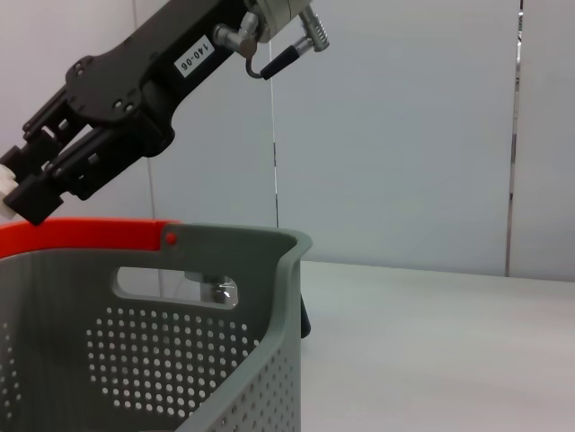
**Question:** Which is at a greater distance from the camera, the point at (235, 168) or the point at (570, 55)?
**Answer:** The point at (235, 168) is the farther one.

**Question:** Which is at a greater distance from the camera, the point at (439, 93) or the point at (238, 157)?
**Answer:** The point at (238, 157) is the farther one.

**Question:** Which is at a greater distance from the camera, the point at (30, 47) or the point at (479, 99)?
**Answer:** The point at (479, 99) is the farther one.

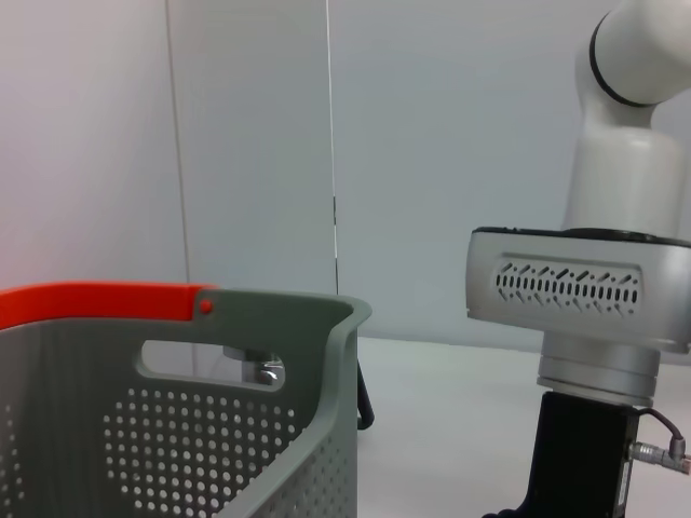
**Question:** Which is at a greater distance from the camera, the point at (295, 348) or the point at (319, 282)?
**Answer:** The point at (319, 282) is the farther one.

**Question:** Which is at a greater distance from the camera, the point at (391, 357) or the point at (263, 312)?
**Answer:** The point at (391, 357) is the farther one.

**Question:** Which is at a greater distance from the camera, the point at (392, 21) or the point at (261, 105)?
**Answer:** The point at (392, 21) is the farther one.

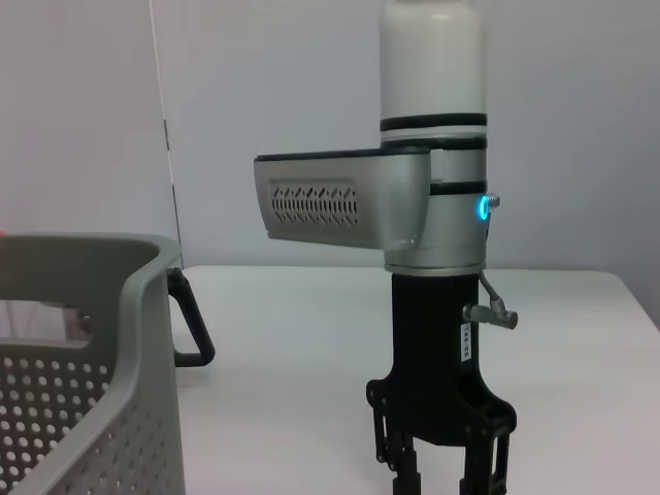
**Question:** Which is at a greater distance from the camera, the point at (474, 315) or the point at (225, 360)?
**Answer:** The point at (225, 360) is the farther one.

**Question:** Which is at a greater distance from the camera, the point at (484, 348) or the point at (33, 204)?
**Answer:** The point at (33, 204) is the farther one.

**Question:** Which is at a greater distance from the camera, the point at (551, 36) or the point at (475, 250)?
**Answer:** The point at (551, 36) is the farther one.

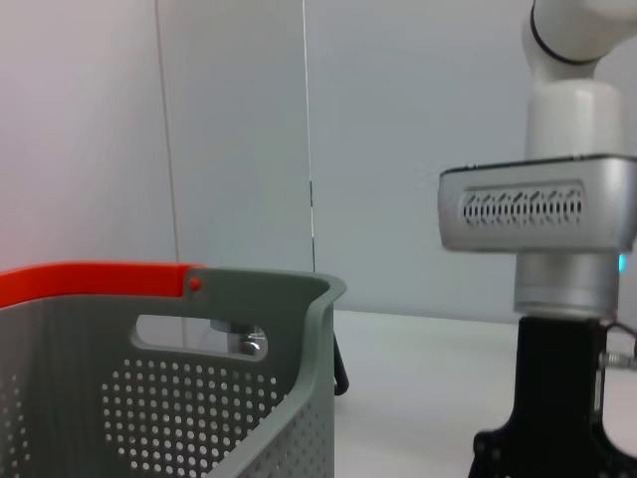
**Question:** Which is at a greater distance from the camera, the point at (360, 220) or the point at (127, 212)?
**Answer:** The point at (360, 220) is the farther one.

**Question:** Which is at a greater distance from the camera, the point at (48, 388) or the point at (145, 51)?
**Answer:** The point at (145, 51) is the farther one.

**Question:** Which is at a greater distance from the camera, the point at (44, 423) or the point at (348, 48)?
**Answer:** The point at (348, 48) is the farther one.

